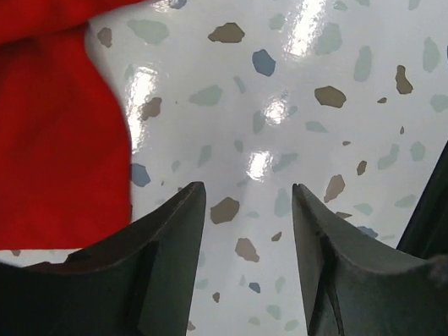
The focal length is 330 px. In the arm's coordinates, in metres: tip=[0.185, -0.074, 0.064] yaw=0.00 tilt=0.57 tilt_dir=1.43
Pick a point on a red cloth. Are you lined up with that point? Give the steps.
Red cloth: at (60, 147)
Going straight down, the gripper lands at: (242, 150)
Error right in the image: about -0.103 m
Error up in the image: about 0.006 m
Image right, in the arm's axes = (cos(yaw), sin(yaw)) = (cos(0.00), sin(0.00)) = (1.000, 0.000)
Image up, in the arm's axes = (-sin(yaw), cos(yaw)) = (0.000, 1.000)
Move = error right * image right + error up * image up = -0.103 * (1.000, 0.000) + 0.006 * (0.000, 1.000) = (-0.103, 0.006) m
Target = tip + move = (0.185, -0.074) + (-0.103, 0.006) = (0.082, -0.068) m
Length of the move = sqrt((-0.103)^2 + 0.006^2) = 0.103 m
Lined up (within 0.02 m)? 0.103 >= 0.02, so no
